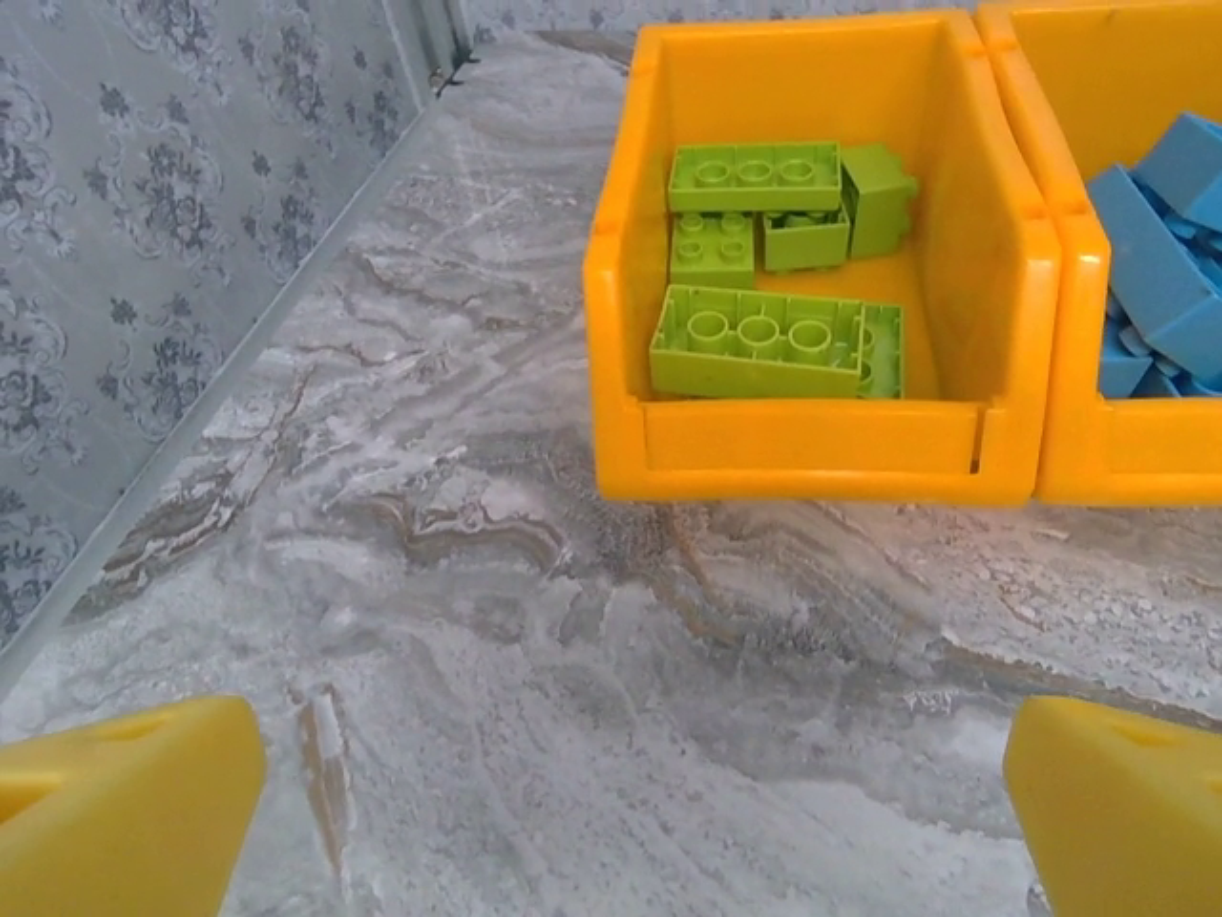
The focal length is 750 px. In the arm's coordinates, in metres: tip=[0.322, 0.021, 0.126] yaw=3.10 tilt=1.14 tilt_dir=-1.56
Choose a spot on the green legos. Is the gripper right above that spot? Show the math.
Green legos: pixel (764, 346)
Going straight down, the gripper lands at: (677, 899)
Gap right in the image ≈ 0.034 m
Gap up in the image ≈ 0.143 m
Image right, in the arm's axes = (cos(yaw), sin(yaw)) = (cos(3.10), sin(3.10)) = (-0.999, 0.042)
Image up, in the arm's axes = (-sin(yaw), cos(yaw)) = (-0.042, -0.999)
Move = gap right × image right + gap up × image up = 0.034 × (-0.999, 0.042) + 0.143 × (-0.042, -0.999) = (-0.040, -0.141) m
Target = tip + move = (0.322, 0.021) + (-0.040, -0.141) = (0.282, -0.120) m
Length of the move = √((-0.040)² + (-0.141)²) = 0.147 m
Lined up (within 0.02 m)? 0.147 ≥ 0.02, so no
